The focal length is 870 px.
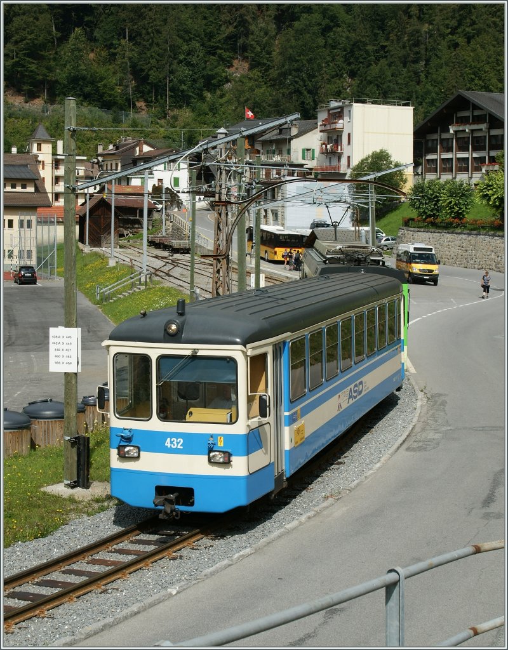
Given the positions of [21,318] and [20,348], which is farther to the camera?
[21,318]

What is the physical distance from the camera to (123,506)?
1272cm

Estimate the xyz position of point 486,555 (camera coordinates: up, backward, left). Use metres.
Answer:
(-2.82, -10.72, -2.85)

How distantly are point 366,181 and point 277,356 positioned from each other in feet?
21.8

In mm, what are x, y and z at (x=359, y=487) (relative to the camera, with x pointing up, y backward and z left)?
(-2605, -14031, -1687)

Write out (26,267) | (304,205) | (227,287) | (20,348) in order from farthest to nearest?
1. (304,205)
2. (26,267)
3. (20,348)
4. (227,287)

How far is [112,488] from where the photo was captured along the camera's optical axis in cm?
1138

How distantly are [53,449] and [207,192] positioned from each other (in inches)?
470

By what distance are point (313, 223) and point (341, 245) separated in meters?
37.7

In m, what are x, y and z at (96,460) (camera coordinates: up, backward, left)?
(-2.42, -15.60, 2.81)

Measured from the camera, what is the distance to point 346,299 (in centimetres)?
1548

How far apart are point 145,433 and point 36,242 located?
58.8 m

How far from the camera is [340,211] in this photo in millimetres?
77562

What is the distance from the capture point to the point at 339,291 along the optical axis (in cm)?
1598

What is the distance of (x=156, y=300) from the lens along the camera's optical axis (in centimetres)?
4338

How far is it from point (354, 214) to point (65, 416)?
6795 cm

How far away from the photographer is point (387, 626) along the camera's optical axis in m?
5.08

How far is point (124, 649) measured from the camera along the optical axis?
6.46 meters

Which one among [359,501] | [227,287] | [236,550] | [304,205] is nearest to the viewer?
[236,550]

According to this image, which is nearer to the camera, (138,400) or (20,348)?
(138,400)

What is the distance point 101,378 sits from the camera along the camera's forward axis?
93.4 ft

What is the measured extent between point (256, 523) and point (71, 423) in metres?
3.90

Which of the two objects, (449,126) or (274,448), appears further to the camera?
(449,126)
